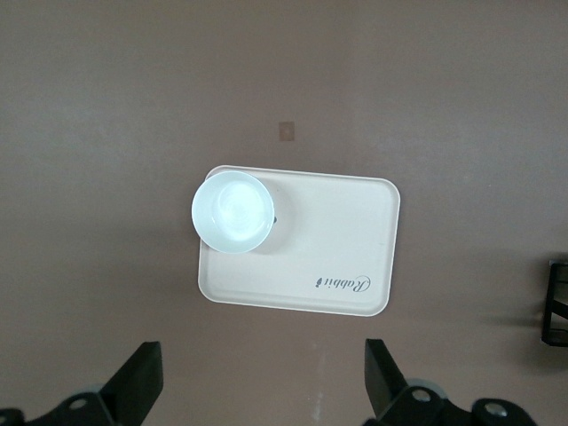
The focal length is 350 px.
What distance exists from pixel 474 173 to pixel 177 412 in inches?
24.64

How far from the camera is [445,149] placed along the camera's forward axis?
0.529 m

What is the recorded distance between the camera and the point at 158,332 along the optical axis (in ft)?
1.871

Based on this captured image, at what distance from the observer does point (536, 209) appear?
53.3 centimetres

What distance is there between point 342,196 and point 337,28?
0.834ft

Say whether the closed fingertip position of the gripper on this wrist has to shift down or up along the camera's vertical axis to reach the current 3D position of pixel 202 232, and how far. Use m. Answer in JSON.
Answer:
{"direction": "up", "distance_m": 0.039}

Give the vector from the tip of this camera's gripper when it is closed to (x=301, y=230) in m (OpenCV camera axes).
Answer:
(0.033, -0.041, 0.382)

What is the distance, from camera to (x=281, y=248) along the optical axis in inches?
21.68

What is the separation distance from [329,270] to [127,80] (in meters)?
0.437

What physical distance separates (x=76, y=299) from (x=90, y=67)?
37.8 centimetres

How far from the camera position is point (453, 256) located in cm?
54.4

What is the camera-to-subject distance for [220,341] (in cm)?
56.8

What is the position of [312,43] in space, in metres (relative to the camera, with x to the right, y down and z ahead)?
(0.040, -0.263, 0.521)

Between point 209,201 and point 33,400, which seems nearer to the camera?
point 209,201

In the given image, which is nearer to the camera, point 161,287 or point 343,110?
point 343,110

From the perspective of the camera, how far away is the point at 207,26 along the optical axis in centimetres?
52.4

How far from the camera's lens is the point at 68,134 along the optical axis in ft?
1.792

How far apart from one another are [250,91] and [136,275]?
349 mm

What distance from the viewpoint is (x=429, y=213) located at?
539 millimetres

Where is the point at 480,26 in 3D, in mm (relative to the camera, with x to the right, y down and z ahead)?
(290, -286, 510)

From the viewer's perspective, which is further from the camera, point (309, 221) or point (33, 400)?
point (33, 400)

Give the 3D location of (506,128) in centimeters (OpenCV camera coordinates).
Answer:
(33.6, -13.6, 52.3)

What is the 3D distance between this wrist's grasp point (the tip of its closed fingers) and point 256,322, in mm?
416

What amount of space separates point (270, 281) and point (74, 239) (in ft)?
1.083

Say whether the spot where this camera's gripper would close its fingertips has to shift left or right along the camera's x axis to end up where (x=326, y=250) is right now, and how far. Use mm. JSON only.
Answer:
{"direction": "right", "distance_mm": 73}
